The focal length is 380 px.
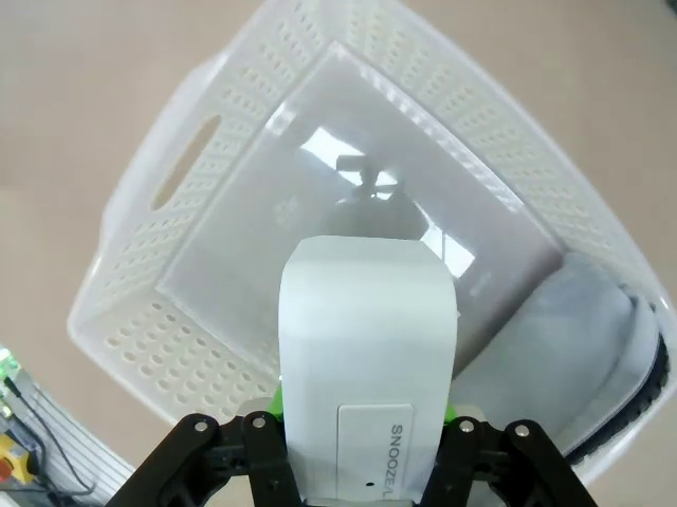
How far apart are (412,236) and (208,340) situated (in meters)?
0.144

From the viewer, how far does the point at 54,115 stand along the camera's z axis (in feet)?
0.699

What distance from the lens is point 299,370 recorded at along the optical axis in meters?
0.093

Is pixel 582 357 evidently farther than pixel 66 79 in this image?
No

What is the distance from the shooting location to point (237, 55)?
0.135 meters

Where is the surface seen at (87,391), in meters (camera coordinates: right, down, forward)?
(-0.216, 0.112, 0.266)

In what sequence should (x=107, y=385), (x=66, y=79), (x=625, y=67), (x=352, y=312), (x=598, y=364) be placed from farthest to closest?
1. (x=107, y=385)
2. (x=66, y=79)
3. (x=625, y=67)
4. (x=598, y=364)
5. (x=352, y=312)

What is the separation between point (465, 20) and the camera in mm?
188

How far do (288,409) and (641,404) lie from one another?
0.159 metres

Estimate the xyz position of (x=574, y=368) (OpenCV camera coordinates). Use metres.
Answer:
(0.113, 0.051, 0.154)

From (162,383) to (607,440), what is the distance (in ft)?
0.738

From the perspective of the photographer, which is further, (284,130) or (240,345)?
(240,345)

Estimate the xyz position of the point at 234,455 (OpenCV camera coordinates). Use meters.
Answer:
(-0.029, 0.055, 0.095)

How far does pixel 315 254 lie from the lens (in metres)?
0.104

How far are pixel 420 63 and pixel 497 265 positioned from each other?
12.8 cm

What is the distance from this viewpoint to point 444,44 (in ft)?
0.416

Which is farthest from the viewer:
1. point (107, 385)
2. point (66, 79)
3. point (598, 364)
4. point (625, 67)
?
point (107, 385)

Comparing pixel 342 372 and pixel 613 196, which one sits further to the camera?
pixel 613 196

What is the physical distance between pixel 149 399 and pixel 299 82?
0.191 metres

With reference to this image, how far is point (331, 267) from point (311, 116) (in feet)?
0.457

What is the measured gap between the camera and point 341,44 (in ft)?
0.644

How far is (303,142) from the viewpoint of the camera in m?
0.211

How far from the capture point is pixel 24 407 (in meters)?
0.430
